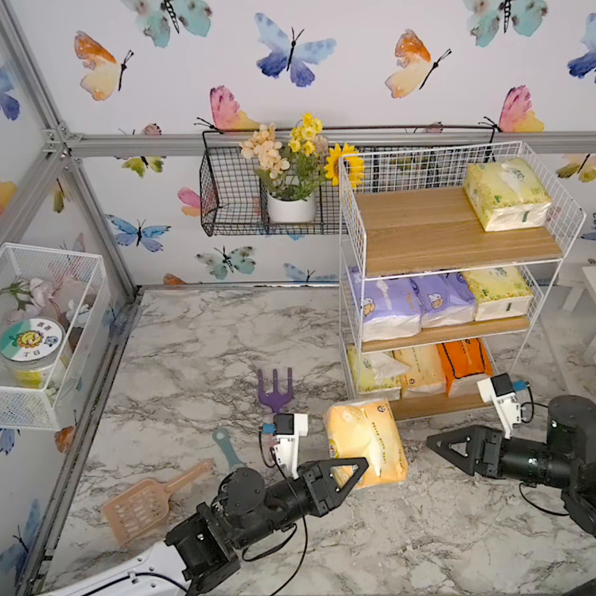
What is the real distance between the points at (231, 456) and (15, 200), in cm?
58.4
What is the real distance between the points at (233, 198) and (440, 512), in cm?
74.1
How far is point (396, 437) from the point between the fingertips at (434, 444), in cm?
5.8
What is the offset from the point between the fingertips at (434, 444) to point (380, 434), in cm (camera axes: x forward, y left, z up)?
-1.6, 8.0, 1.8
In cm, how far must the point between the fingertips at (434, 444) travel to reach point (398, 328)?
18.7
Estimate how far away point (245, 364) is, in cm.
108.9
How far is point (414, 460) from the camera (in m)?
0.944
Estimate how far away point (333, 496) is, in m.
0.656
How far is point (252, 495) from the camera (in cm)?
57.3
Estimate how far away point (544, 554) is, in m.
0.834
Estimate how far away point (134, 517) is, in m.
0.870
